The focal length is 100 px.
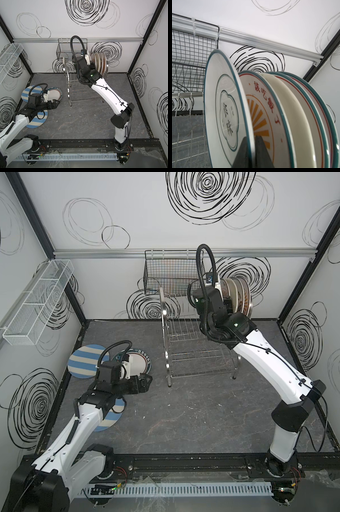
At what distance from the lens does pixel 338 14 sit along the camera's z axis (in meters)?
0.423

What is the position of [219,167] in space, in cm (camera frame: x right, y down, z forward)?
(-6.1, 13.1, 16.1)

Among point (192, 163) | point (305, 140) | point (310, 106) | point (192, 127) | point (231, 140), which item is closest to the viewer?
point (305, 140)

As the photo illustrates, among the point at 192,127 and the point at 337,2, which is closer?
the point at 337,2

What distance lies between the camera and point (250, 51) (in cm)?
42.6

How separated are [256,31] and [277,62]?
0.612ft

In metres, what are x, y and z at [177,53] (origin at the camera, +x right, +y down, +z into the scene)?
(-0.277, -0.101, 0.335)

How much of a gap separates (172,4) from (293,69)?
0.553m

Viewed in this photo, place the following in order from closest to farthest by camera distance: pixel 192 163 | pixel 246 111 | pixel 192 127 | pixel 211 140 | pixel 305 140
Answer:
pixel 246 111, pixel 305 140, pixel 211 140, pixel 192 163, pixel 192 127

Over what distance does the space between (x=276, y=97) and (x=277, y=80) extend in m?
0.042

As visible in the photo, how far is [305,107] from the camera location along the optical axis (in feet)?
0.389

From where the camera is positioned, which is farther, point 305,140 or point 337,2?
point 337,2

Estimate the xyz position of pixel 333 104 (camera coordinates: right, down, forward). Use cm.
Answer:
(37.7, 9.1, 49.4)

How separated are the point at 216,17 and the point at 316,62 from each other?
1.705ft

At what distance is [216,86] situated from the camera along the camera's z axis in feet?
0.524

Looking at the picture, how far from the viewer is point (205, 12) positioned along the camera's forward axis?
0.971 ft

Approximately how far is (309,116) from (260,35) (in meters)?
0.348

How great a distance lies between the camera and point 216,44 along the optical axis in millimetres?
336

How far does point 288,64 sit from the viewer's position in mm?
530

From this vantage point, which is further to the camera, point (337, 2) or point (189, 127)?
point (189, 127)

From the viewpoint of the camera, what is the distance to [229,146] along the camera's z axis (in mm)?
150

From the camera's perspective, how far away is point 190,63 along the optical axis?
0.371 meters

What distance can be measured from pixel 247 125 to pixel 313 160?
70mm
